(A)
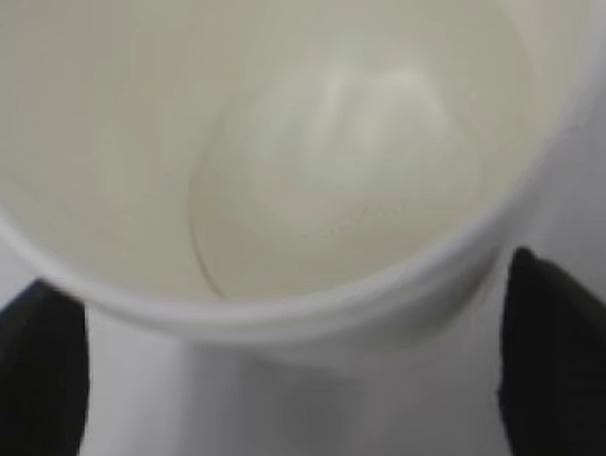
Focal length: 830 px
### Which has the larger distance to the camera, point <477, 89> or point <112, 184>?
point <477, 89>

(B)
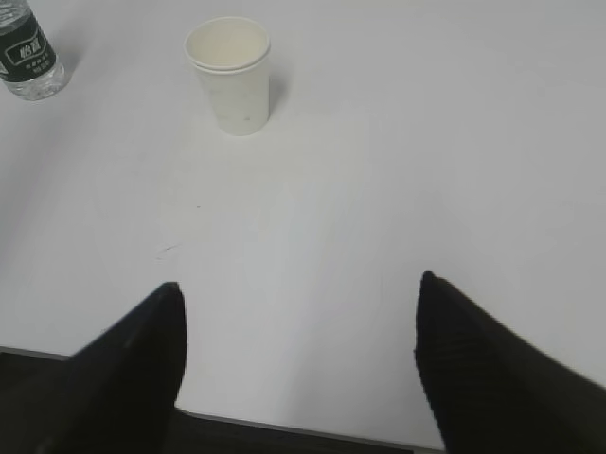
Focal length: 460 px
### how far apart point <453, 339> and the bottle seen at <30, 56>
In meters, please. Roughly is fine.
0.50 meters

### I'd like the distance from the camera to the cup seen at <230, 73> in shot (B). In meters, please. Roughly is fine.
0.38 meters

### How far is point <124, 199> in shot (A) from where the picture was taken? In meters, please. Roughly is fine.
0.13 meters

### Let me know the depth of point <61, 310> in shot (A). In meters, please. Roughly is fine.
0.11 meters

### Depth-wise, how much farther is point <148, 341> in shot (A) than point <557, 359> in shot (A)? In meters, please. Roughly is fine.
0.07 meters

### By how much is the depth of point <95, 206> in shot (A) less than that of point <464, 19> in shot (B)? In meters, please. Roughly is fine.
0.44 meters

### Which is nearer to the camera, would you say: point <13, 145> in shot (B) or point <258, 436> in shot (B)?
point <258, 436> in shot (B)

